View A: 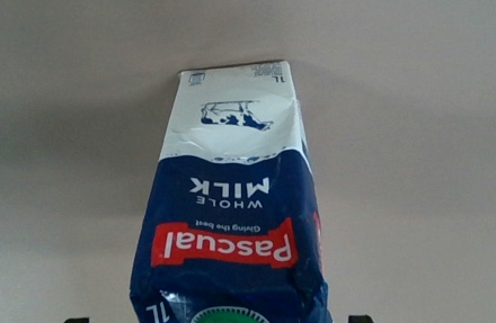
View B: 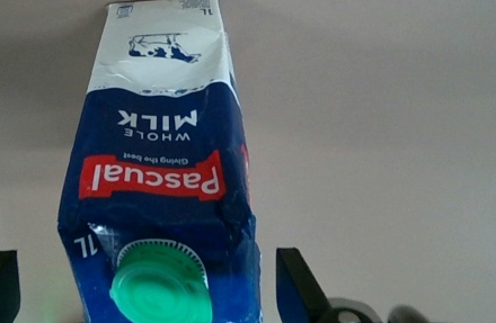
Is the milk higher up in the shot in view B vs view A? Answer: yes
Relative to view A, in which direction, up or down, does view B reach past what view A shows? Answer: down
